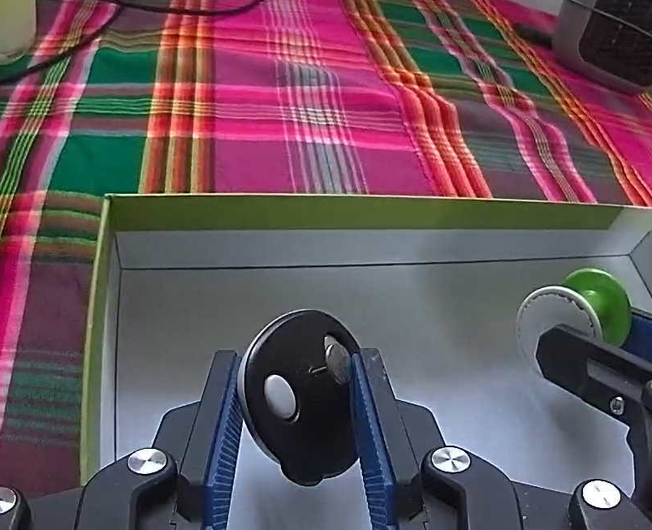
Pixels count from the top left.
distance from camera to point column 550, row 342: 0.146m
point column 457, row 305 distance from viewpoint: 0.181m
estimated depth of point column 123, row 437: 0.125m
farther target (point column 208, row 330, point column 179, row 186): Point column 179, row 186
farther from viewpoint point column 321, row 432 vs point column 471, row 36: Point column 471, row 36
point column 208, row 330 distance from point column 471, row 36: 0.320m
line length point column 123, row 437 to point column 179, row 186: 0.100m
